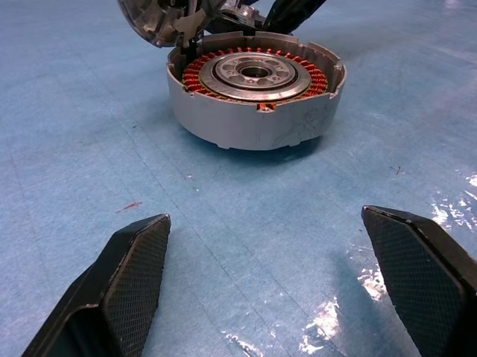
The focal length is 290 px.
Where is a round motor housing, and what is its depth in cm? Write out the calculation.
Position in the image: (264, 91)
Edge pixels: (169, 91), (341, 91)
Span in the image = 341 - 169 = 172 px
Real span: about 8.1 cm
Distance from the camera = focal length * real span / span in the image = 290 * 8.1 / 172 = 13.7 cm
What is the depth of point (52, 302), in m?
0.092
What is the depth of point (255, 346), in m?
0.087
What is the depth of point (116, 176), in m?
0.133
